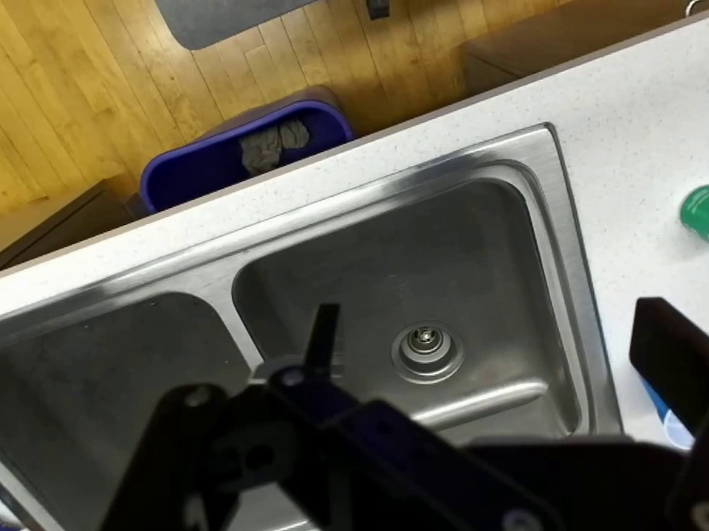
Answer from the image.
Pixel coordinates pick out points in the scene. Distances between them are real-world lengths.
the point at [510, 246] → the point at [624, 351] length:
19cm
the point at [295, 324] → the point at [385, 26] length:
90cm
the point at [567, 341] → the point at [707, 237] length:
19cm
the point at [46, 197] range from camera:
156cm
